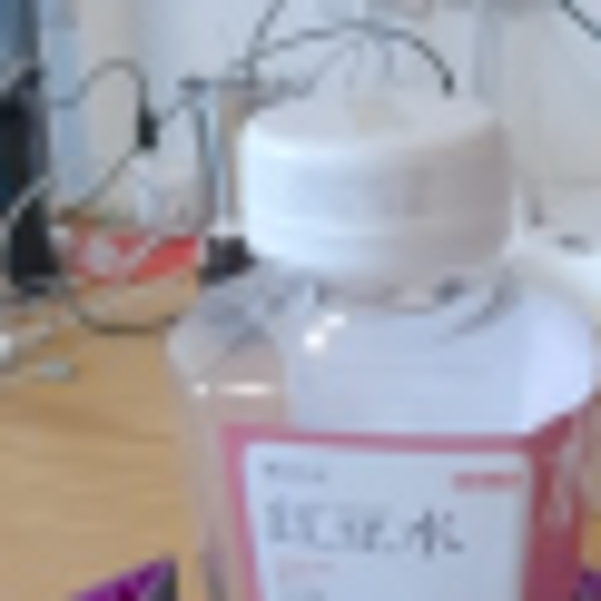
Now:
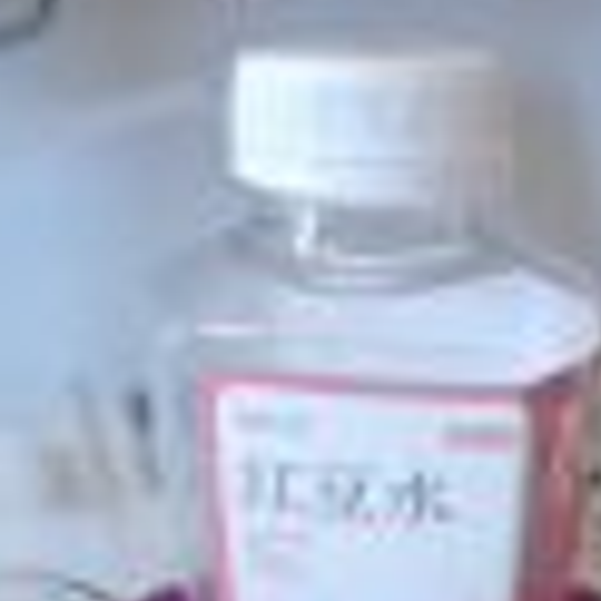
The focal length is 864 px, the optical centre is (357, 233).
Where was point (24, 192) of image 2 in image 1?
out of view
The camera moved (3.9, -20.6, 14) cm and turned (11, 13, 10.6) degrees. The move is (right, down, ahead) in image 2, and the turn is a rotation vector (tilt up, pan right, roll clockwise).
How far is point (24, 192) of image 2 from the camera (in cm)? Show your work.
In image 1: out of view, so can't triangulate
Depth ~ 46.7 cm
